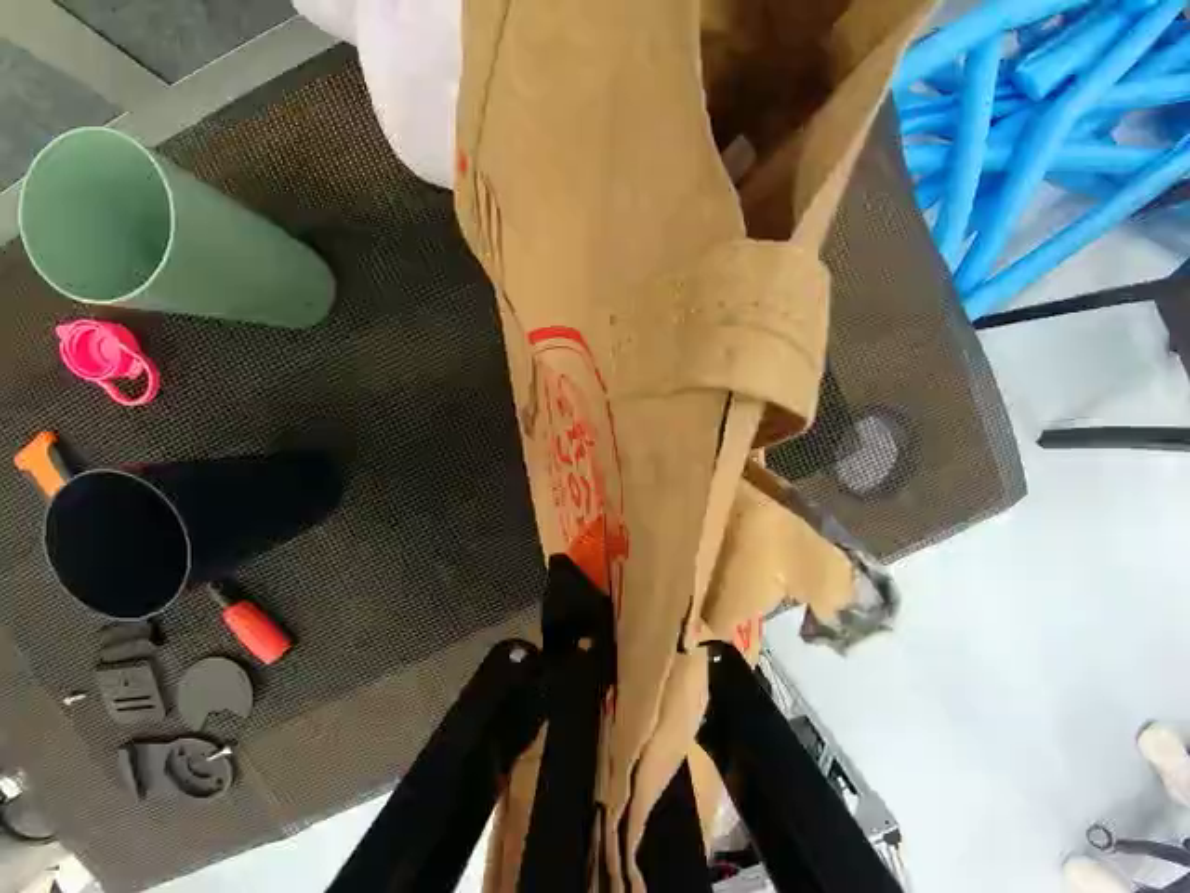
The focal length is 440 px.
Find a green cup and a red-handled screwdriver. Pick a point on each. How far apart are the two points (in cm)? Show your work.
Green cup: pixel (121, 231), depth: about 26.4 cm
Red-handled screwdriver: pixel (250, 624), depth: about 40.1 cm
Gap in the image plane: about 29.3 cm
Depth gap = 40.1 - 26.4 = 13.7 cm
Distance = sqrt(gap in the image plane^2 + depth gap^2) = sqrt(29.3^2 + 13.7^2) = 32.3 cm
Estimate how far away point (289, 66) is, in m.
0.352
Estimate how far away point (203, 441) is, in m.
0.395
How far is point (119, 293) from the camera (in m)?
0.255
